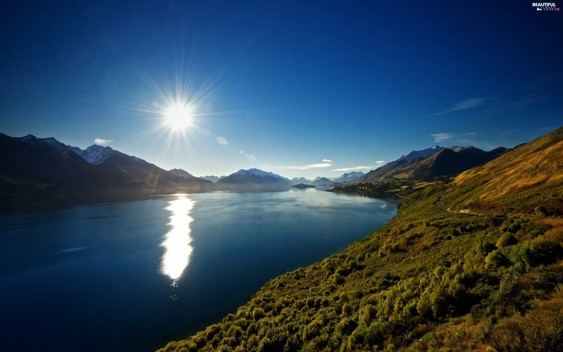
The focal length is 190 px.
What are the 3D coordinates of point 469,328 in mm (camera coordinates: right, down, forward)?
(9525, 7701, 9836)

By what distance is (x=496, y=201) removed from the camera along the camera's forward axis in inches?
1512

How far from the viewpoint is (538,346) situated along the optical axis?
23.3 feet

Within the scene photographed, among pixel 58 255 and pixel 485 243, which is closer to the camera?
pixel 485 243

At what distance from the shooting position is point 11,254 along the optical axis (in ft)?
165

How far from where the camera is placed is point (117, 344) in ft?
76.0

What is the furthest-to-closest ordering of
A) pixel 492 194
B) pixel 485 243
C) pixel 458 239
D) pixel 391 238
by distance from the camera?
pixel 492 194 > pixel 391 238 > pixel 458 239 > pixel 485 243

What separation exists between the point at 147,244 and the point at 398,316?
66.0m

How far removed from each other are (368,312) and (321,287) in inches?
473

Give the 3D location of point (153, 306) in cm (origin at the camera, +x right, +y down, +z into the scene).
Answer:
(-1932, 1968, 2938)

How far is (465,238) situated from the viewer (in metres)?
24.1

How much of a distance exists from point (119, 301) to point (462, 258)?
4657 centimetres

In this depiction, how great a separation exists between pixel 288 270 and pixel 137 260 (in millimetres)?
36026

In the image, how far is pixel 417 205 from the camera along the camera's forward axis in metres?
76.8

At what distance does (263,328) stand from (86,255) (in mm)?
57839

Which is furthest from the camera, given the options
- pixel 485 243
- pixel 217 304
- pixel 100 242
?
pixel 100 242

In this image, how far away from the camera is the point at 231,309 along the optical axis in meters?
28.4

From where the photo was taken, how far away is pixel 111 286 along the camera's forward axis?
3512 cm

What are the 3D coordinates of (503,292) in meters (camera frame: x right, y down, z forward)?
(12.73, 6.65, 11.13)

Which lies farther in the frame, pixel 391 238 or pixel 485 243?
pixel 391 238

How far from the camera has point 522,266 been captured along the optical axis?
42.5ft

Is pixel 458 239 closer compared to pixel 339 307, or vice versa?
pixel 339 307

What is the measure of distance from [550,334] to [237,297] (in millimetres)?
32414
